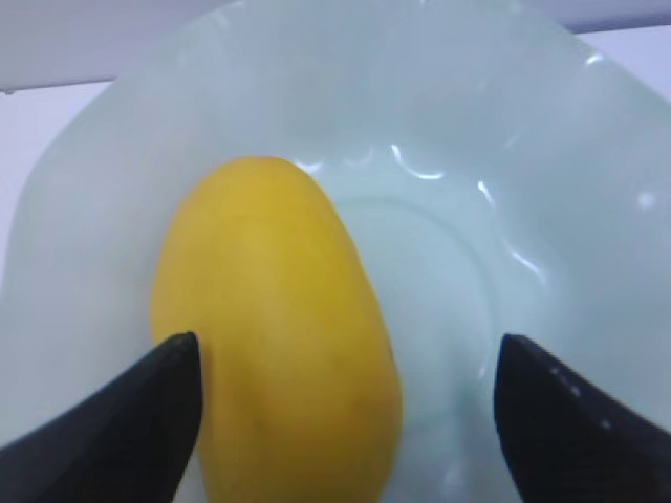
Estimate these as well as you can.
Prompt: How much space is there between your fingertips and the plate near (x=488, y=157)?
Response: 10.7 cm

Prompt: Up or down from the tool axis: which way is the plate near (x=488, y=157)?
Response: up

